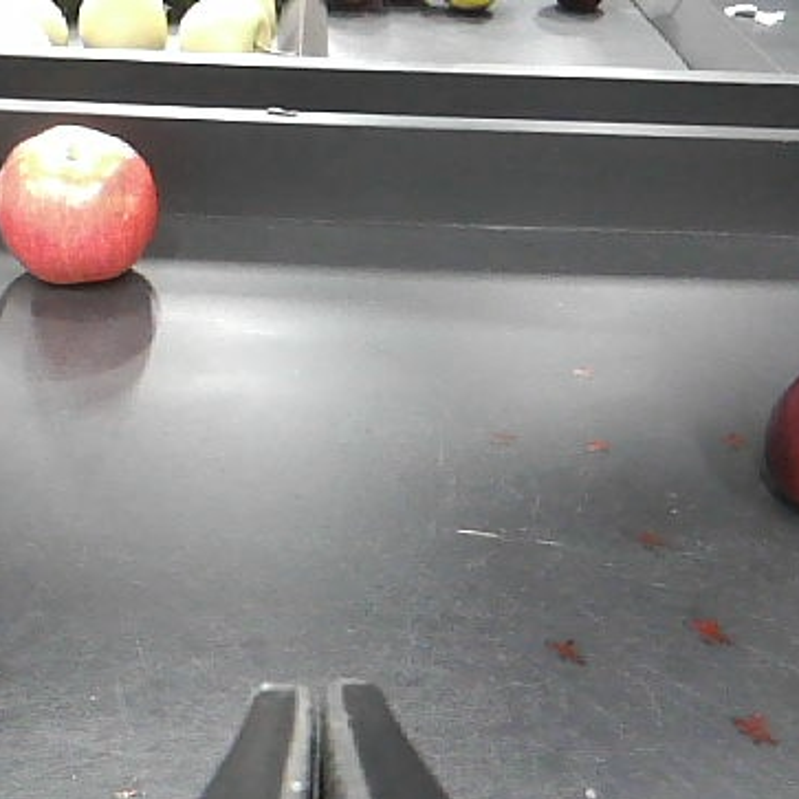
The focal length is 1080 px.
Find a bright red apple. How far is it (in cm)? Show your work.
Pixel: (75, 192)
Opposite edges: (75, 126), (75, 282)
Span in pixels = 282 - 126 = 156 px
Real span ≈ 9.9 cm
Distance = focal length · real span / span in pixels = 1080 · 9.9 / 156 = 68.5 cm
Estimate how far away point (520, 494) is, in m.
0.542
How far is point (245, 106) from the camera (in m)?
0.871
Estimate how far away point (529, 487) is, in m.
0.545
